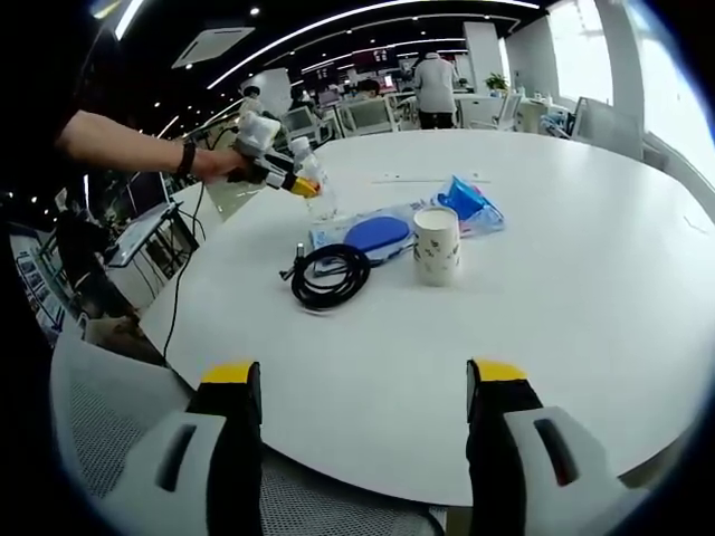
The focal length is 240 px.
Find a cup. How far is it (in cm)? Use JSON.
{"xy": [438, 256], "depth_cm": 26.3}
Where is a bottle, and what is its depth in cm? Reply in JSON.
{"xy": [321, 206], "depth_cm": 43.6}
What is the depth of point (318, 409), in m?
0.201
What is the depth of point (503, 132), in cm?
77.0
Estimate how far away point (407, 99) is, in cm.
265.2
